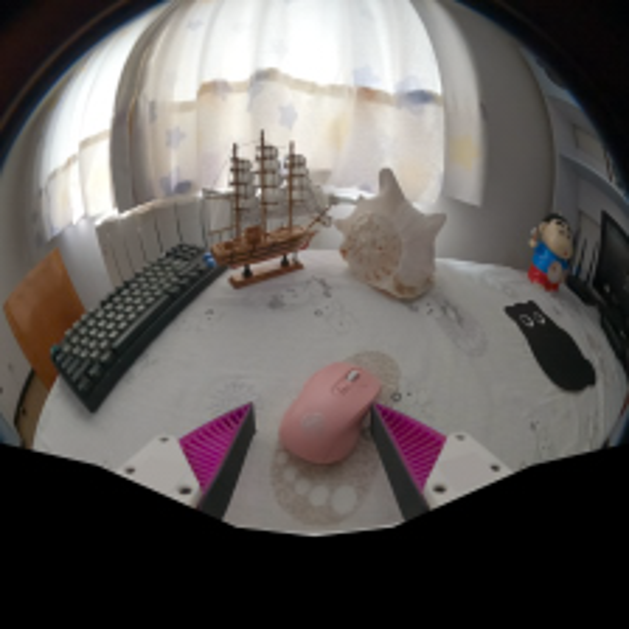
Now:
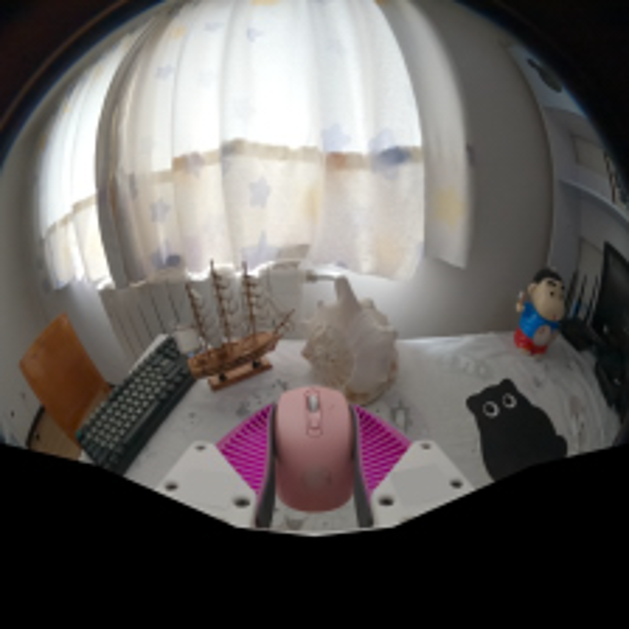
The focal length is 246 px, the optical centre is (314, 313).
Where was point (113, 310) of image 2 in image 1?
[109, 246]
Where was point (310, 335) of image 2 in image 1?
[349, 228]
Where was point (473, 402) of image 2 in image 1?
[510, 311]
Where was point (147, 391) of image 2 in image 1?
[153, 288]
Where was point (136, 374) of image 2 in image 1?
[139, 275]
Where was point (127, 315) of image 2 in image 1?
[125, 249]
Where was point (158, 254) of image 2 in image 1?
[168, 180]
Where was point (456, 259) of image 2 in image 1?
[471, 198]
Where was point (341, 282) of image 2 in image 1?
[385, 174]
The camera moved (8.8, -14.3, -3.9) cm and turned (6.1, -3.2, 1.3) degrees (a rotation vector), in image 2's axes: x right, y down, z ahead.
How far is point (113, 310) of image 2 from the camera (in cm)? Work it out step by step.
In image 1: (109, 246)
Lens distortion: too large to triangulate
Estimated depth ≈ 70.8 cm
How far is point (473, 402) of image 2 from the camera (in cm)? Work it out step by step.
In image 1: (510, 311)
Lens distortion: too large to triangulate
Estimated depth ≈ 36.6 cm
